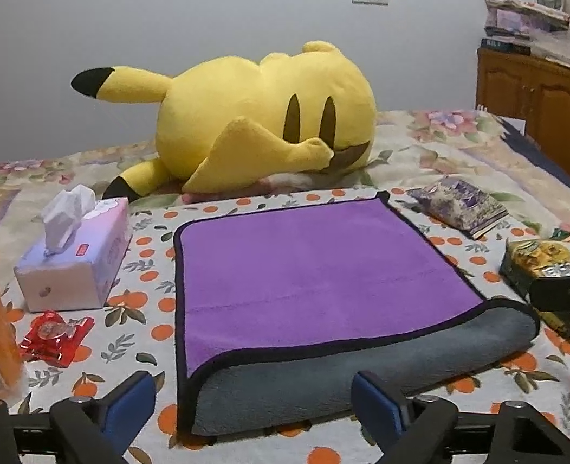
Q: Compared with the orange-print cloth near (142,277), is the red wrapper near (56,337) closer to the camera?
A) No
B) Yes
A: B
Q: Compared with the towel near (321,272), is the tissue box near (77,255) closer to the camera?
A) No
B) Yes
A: B
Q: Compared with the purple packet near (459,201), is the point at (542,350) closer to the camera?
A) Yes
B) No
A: A
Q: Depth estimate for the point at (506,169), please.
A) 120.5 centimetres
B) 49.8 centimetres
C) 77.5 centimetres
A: C
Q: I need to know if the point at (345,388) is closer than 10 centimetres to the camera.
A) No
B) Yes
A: A
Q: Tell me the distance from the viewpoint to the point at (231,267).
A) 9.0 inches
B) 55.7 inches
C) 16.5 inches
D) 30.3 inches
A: C
